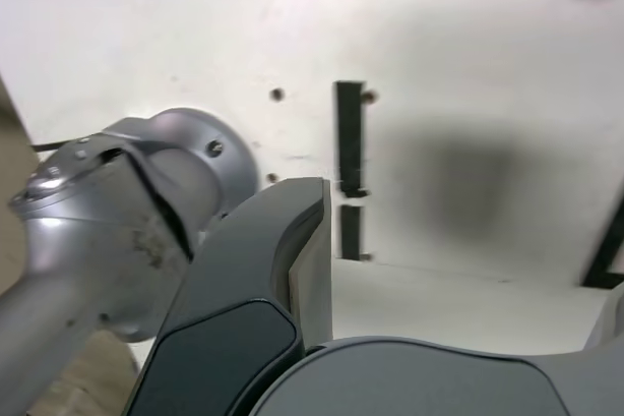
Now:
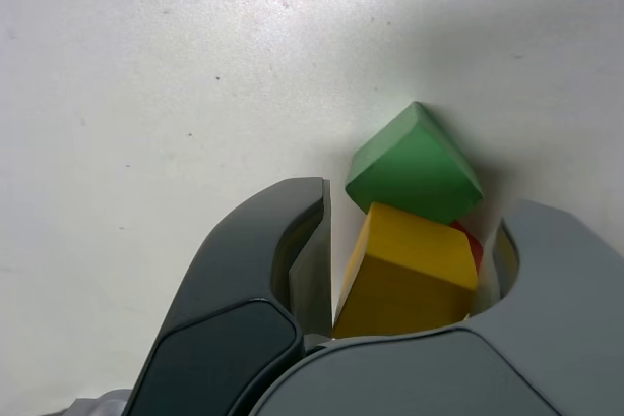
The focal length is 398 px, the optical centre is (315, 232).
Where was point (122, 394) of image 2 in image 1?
[172, 110]
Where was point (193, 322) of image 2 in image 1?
on the gripper
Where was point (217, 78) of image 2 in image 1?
out of view
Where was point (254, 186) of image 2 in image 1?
out of view
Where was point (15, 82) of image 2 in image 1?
out of view
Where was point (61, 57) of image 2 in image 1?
out of view
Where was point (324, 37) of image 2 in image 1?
out of view
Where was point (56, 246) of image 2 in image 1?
out of view
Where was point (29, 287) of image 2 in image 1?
out of view
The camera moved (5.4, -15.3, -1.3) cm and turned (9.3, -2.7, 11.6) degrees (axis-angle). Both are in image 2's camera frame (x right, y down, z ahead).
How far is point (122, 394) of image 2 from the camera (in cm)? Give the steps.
In image 1: (172, 110)
Lens distortion: small
Corrected for the turn = (172, 110) rotated by (-9.3, 2.7, -11.6) degrees = (182, 206)
Disparity in y = 206 - 394 = -188 px
Pixels from centre = 206 - 232 = -26 px
Depth = (focal length * move down - pixels from centre * move ahead) / disparity = (398 * (-15.3) - (-26) * (-1.3)) / (-188) = (-6089.4 - 33.8) / (-188) = -6123.2 / (-188) = 32.6 cm
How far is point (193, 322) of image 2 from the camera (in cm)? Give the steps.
In image 1: it moves with the camera, so can't triangulate
Estimated depth ≈ 7.3 cm
